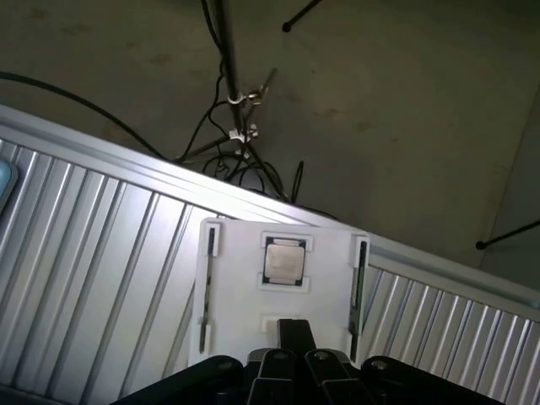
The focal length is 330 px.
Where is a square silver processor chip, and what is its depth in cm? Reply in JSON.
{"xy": [283, 261], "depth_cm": 37.1}
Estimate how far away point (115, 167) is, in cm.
37.9
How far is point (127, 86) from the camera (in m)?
1.217
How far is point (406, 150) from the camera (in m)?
1.299
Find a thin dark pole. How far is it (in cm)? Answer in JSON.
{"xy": [481, 245], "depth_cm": 130.2}
